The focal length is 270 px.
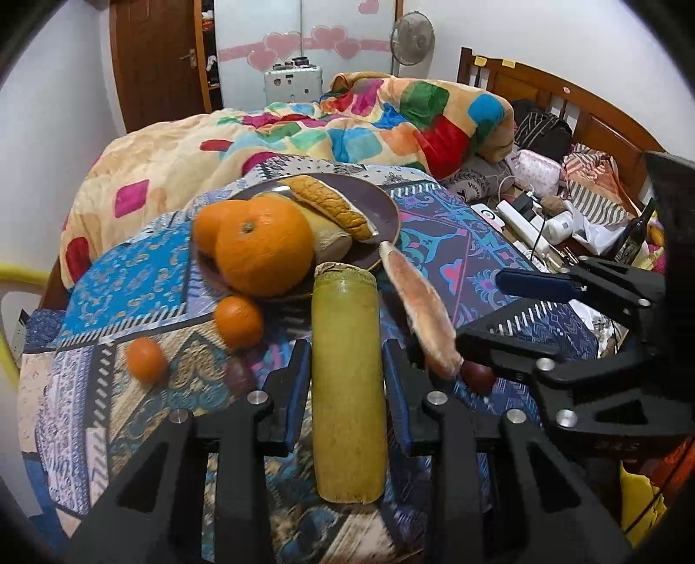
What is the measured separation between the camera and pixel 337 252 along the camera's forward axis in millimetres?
200

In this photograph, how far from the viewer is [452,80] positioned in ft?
4.238

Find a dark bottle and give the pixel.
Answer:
[634, 234]

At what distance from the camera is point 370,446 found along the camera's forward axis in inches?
3.64

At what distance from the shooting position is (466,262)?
8.98 inches

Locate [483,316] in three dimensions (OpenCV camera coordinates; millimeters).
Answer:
(105, 28, 188)

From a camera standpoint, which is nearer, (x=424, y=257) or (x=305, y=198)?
(x=305, y=198)

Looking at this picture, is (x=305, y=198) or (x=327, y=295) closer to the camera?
(x=327, y=295)

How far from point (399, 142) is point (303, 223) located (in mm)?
492

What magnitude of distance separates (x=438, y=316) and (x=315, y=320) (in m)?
0.076

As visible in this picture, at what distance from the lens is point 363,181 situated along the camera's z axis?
0.285 meters

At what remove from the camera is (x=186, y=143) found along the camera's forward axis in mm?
535

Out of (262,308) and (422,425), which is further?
(262,308)

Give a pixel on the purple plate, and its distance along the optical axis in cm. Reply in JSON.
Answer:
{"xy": [385, 208], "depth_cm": 25.2}

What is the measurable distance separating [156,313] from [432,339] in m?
0.221

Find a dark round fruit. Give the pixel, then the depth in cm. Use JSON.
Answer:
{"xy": [478, 377], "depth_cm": 14.1}

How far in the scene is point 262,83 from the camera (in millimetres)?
1477

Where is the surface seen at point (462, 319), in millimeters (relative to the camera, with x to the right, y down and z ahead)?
(85, 29, 187)

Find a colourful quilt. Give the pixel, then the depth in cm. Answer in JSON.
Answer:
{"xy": [348, 126], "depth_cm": 58.7}

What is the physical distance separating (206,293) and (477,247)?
0.840 ft

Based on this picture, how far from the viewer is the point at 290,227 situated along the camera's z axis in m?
0.155

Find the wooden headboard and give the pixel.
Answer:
(565, 100)
